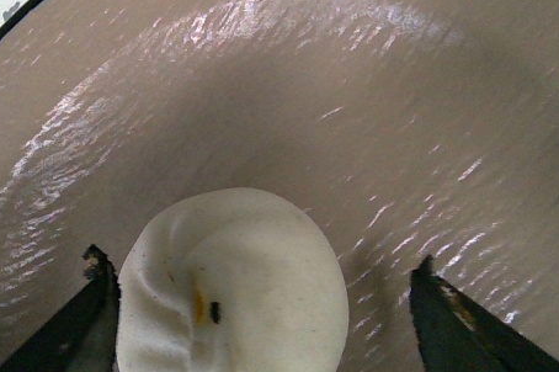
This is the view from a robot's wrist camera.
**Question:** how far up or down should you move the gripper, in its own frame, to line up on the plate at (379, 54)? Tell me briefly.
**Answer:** Go 34 millimeters up.

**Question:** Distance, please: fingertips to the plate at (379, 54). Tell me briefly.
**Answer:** Roughly 69 millimeters.

